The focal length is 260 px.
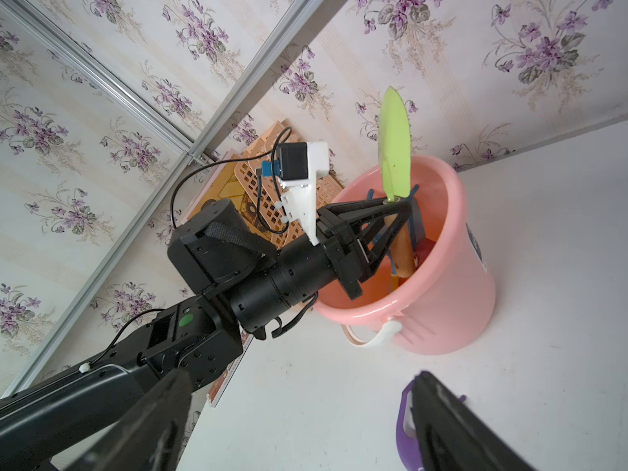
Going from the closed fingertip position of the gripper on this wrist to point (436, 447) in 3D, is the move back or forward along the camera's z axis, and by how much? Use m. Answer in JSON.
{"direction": "back", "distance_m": 0.018}

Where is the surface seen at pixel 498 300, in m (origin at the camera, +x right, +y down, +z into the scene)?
(0.237, 0.078, 0.361)

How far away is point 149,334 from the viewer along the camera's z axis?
0.774 feet

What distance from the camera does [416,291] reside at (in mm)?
249

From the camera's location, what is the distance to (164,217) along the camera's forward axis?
2.405 ft

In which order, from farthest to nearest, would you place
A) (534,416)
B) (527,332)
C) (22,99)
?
(22,99)
(527,332)
(534,416)

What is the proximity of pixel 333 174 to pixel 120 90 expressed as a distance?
2.017 ft

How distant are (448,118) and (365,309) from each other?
39.8cm

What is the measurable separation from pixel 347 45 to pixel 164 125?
56.6 cm

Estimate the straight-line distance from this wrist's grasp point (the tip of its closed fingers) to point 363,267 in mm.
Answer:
180

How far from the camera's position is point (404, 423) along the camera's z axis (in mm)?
341

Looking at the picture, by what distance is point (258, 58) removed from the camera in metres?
0.485

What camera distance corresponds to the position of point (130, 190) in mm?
687

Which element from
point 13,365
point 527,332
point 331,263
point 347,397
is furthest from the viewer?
point 13,365

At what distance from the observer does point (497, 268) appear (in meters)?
0.383

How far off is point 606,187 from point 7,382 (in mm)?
1051

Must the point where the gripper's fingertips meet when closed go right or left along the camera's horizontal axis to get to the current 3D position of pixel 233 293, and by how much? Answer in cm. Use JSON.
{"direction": "left", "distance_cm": 7.3}

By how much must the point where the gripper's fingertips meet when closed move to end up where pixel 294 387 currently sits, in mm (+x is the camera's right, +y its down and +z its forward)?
(-33, 223, 414)

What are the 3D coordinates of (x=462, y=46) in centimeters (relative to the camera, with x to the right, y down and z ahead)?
(22.1, -26.4, 41.1)

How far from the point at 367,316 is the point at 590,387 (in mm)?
213

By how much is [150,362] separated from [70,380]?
67mm

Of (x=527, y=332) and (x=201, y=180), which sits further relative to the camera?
(x=201, y=180)

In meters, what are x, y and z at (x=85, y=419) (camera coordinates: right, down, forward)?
(-0.198, 0.148, 0.215)

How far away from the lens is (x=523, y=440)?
10.96 inches

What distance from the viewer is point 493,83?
0.434 m

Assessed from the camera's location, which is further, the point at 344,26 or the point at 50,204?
the point at 50,204

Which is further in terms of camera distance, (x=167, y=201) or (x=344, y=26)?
(x=167, y=201)
